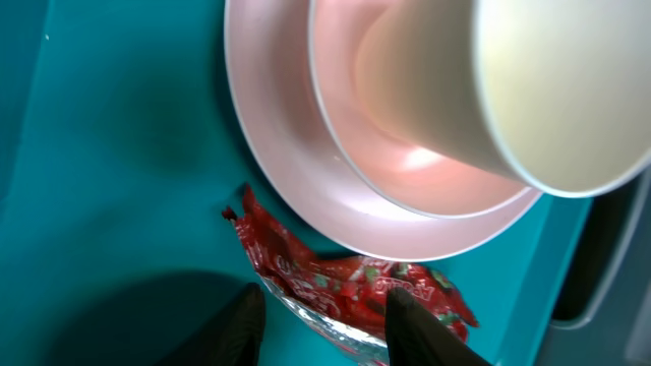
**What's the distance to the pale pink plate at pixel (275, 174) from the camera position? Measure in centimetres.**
Around 12.8 centimetres

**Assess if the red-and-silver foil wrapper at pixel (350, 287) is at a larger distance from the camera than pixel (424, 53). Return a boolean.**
True

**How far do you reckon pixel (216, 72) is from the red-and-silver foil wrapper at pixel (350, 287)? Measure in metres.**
Around 0.108 metres

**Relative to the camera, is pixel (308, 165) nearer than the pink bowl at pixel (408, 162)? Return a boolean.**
True

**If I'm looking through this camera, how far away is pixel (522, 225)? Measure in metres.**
Around 0.207 metres

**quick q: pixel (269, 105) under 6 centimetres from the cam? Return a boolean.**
False

